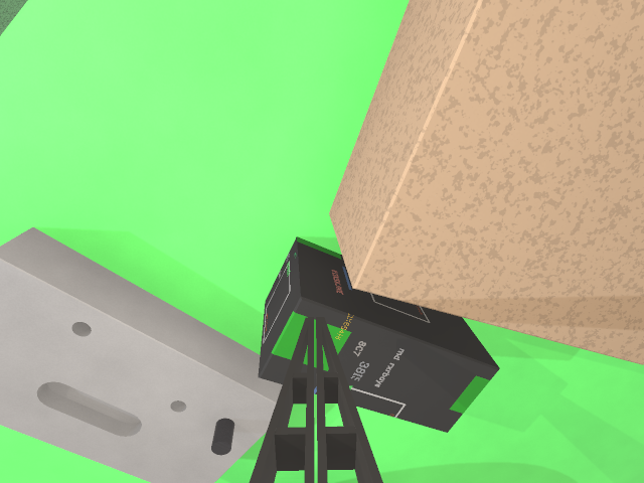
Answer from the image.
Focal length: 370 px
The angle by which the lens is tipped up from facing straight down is 24°.
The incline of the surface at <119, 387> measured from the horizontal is 0°.
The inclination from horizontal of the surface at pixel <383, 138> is 90°.
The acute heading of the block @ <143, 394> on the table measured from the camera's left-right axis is 40°.
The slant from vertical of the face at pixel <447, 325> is 0°.
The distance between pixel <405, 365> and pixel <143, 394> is 14 centimeters.
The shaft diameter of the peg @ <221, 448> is 1 centimeter.
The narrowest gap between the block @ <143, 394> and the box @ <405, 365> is 3 centimeters.
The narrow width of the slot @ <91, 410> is 2 centimeters.
